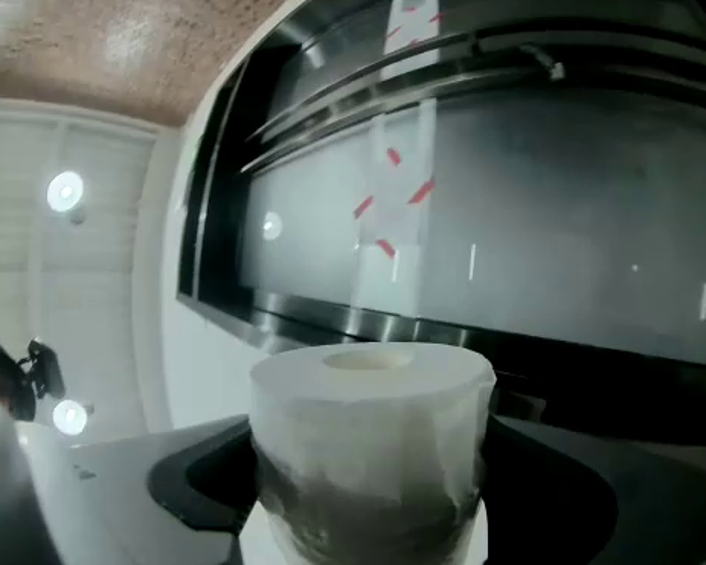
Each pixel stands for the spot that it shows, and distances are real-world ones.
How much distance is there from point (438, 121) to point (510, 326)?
65.4cm

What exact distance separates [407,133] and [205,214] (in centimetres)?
132.4

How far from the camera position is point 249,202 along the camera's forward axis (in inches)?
56.91

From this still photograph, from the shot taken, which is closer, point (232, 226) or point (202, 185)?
point (232, 226)

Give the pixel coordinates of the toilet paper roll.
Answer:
[371,477]

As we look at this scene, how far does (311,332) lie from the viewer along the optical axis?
0.84 meters

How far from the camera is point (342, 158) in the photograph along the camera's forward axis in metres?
0.91

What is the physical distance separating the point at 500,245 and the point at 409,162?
39.6 cm

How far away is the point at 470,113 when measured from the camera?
1.885ft

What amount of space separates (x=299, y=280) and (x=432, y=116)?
2.646 ft

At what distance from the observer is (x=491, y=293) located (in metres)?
0.52

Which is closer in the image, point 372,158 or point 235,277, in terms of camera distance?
point 372,158

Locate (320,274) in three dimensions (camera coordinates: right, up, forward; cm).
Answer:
(-12.9, 3.4, 92.9)

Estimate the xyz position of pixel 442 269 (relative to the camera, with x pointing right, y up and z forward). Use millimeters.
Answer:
(248, 39, 610)

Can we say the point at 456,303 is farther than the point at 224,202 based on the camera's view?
No

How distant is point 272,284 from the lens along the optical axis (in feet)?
3.82

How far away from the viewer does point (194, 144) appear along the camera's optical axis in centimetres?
256.8

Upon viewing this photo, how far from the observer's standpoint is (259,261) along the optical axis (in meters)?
1.27
